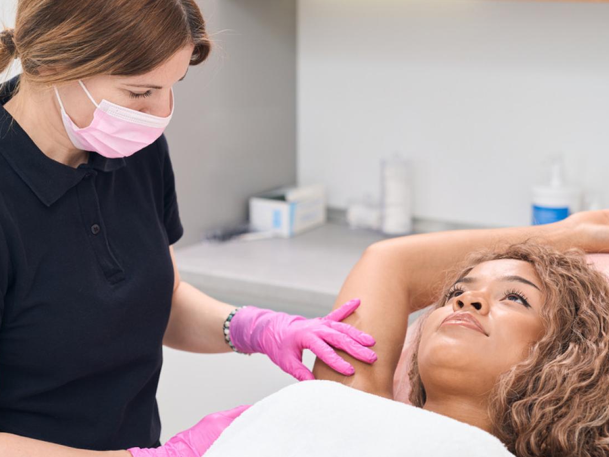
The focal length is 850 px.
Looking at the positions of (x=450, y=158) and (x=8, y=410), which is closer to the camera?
(x=8, y=410)

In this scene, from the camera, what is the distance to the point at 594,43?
7.57 ft

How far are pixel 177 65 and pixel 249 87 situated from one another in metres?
1.37

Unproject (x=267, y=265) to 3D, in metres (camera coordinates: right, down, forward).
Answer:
(-0.10, 0.10, 2.28)

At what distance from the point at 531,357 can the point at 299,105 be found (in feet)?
5.56

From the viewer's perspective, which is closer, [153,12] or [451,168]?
[153,12]

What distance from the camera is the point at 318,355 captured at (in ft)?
4.44

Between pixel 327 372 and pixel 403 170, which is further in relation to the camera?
pixel 403 170

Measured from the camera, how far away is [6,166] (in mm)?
1182

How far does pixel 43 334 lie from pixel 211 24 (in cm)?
136

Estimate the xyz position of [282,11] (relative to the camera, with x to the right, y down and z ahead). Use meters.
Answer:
(-0.07, -0.66, 2.63)

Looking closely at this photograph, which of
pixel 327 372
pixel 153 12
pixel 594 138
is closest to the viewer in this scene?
pixel 153 12

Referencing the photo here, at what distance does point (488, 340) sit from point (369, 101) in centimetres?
151

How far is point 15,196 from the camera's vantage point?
46.5 inches

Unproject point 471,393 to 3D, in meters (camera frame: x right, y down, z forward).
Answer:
(0.25, 0.24, 1.26)

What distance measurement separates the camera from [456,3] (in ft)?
8.06

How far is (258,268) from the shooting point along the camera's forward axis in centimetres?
225

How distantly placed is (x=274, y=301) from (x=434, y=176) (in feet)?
2.42

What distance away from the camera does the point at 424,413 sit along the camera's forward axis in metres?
1.03

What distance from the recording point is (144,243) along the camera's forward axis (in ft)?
4.46

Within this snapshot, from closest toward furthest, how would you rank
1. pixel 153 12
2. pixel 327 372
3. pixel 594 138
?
pixel 153 12 < pixel 327 372 < pixel 594 138

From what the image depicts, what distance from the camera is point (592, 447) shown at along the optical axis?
3.65 feet

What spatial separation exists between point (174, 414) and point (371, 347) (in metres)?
0.74
